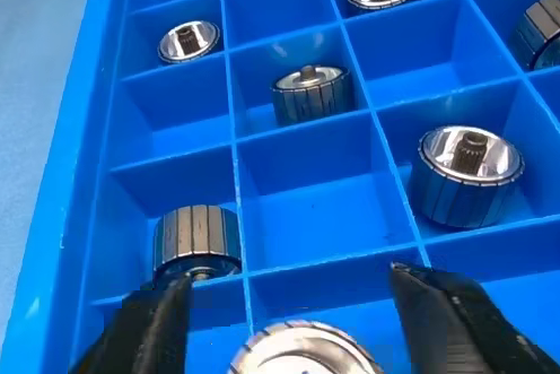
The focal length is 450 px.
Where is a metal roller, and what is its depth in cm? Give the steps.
Position in the image: (467, 170)
Endpoints: (416, 161), (512, 193)
Size in pixels = sqrt((512 - 416)**2 + (193 - 161)**2) = 101 px
Real size ~ 3.3 cm
Depth = focal length * real size / size in pixels = 450 * 3.3 / 101 = 14.7 cm
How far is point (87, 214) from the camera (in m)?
0.149
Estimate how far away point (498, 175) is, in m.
0.145
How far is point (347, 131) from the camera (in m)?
0.169
